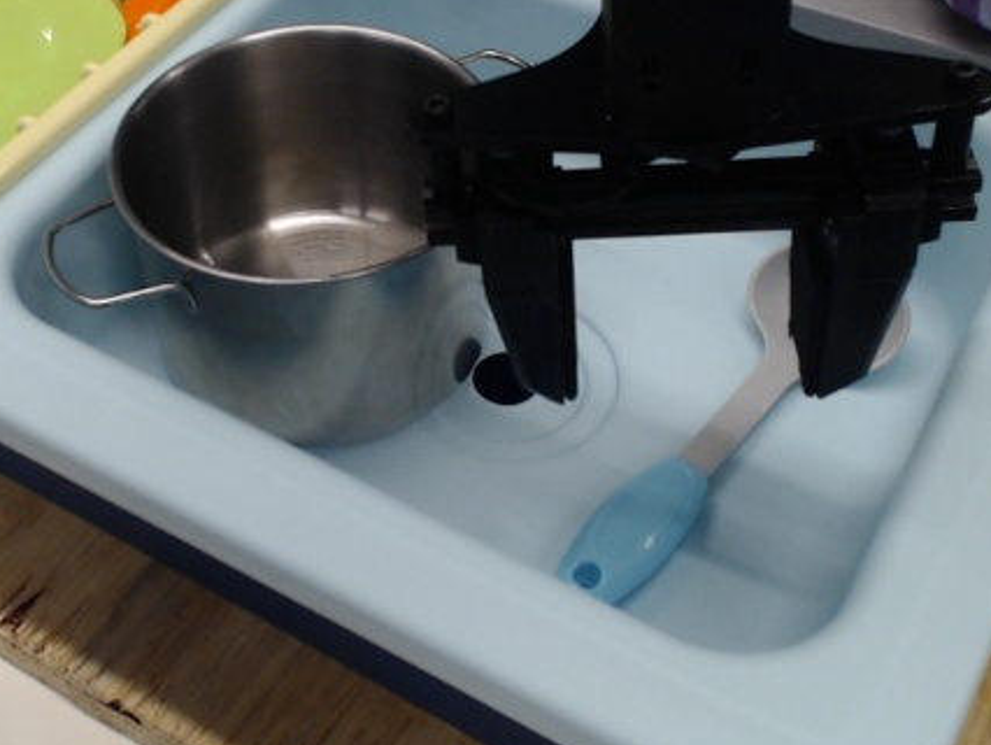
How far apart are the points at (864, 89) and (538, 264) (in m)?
0.065
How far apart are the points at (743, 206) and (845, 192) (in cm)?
1.8
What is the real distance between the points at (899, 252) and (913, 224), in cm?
0.7
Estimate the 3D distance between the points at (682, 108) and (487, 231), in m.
0.042
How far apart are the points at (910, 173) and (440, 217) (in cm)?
8.5
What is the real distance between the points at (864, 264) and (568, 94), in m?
0.062
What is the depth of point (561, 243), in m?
0.262
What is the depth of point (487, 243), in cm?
26.0
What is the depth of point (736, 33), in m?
0.229
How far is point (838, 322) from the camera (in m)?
0.267
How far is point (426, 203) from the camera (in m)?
0.268
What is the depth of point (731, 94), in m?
0.237
